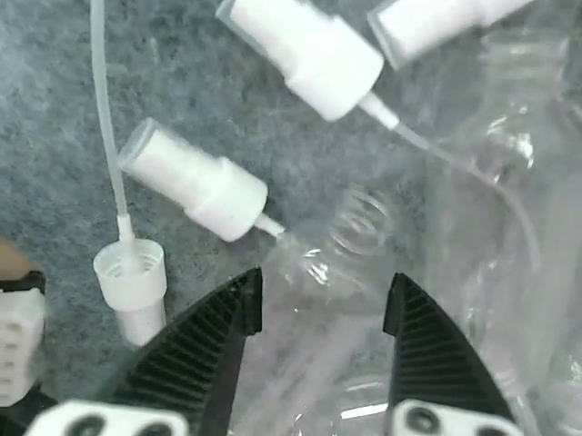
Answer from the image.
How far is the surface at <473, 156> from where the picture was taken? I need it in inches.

Its depth is about 5.4 inches.

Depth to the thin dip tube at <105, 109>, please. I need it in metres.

Maybe 0.130 metres.

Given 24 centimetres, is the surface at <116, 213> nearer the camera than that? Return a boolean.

True

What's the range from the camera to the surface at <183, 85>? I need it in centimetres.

Depth: 12.7 centimetres.

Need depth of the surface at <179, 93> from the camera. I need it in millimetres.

It's 128 millimetres away.

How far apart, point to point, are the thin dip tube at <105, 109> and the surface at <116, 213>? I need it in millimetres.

Estimated: 37 millimetres.

